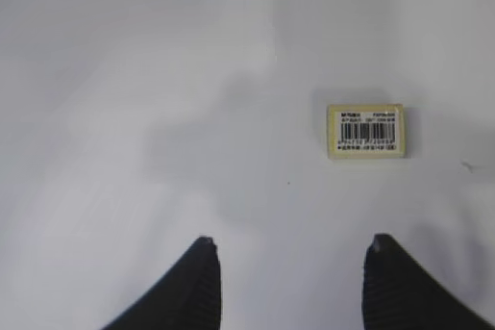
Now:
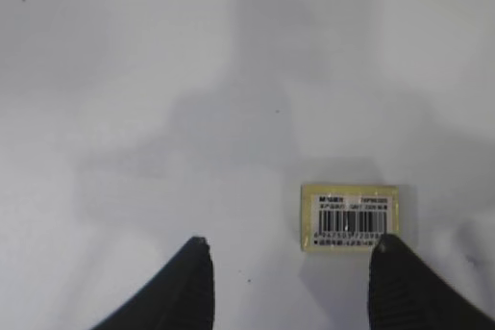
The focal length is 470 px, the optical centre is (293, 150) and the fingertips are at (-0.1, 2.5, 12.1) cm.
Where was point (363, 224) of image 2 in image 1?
[376, 133]
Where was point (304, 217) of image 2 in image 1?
[329, 129]
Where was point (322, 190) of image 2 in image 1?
[343, 108]
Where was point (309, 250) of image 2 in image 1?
[334, 154]
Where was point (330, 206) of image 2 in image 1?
[349, 120]
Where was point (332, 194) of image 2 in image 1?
[351, 111]
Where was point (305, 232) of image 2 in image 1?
[330, 140]
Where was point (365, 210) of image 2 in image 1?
[377, 122]
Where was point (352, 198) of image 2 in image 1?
[367, 114]
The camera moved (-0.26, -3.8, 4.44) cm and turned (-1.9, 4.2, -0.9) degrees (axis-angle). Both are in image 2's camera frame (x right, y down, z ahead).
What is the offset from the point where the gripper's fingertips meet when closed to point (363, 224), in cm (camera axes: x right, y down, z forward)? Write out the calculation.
In image 1: (376, 133)
Lens distortion: small
Without the rotation = (376, 133) rotated by (1.9, -4.2, 0.9) degrees = (341, 119)
Parallax in y = 119 - 224 = -105 px
Pixels from centre = 119 - 150 = -31 px
Depth = (focal length · move down - pixels from centre · move ahead) / parallax = (470 · (-3.8) - (-31) · 4.44) / (-105) = (-1786 - (-137.64)) / (-105) = -1648.36 / (-105) = 15.7 cm
Right of the camera = (x - centre x) · depth / focal length = (363 - 293) · 15.7 / 470 = 2.3 cm
Down from the camera = (y - centre y) · depth / focal length = (224 - 150) · 15.7 / 470 = 2.5 cm
From the fingertips = (right, down, depth) - fingertips = (2.3, 2.5, 15.7) - (-0.1, 2.5, 12.1) = (2.4, 0.0, 3.6) cm
Between the fingers? no
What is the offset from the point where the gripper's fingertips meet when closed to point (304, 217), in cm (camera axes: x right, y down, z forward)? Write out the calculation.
In image 1: (329, 129)
Lens distortion: small
Without the rotation = (329, 129) rotated by (1.9, -4.2, 0.9) degrees = (295, 114)
Parallax in y = 114 - 217 = -103 px
Pixels from centre = 114 - 150 = -36 px
Depth = (focal length · move down - pixels from centre · move ahead) / parallax = (470 · (-3.8) - (-36) · 4.44) / (-103) = (-1786 - (-159.84)) / (-103) = -1626.16 / (-103) = 15.8 cm
Right of the camera = (x - centre x) · depth / focal length = (304 - 293) · 15.8 / 470 = 0.4 cm
Down from the camera = (y - centre y) · depth / focal length = (217 - 150) · 15.8 / 470 = 2.3 cm
From the fingertips = (right, down, depth) - fingertips = (0.4, 2.3, 15.8) - (-0.1, 2.5, 12.1) = (0.5, -0.2, 3.7) cm
Between the fingers? no
